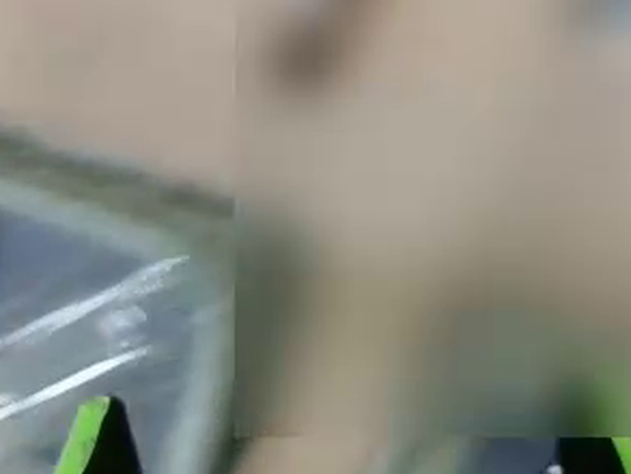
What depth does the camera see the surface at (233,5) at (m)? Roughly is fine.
0.42 meters

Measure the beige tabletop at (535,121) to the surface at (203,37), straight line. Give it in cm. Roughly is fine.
18 centimeters

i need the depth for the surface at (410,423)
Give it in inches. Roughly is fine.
14 inches

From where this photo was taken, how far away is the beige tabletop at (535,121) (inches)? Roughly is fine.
15 inches

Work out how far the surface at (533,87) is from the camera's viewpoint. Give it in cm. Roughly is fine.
38 centimeters

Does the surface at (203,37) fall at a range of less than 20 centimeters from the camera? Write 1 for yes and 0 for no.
0

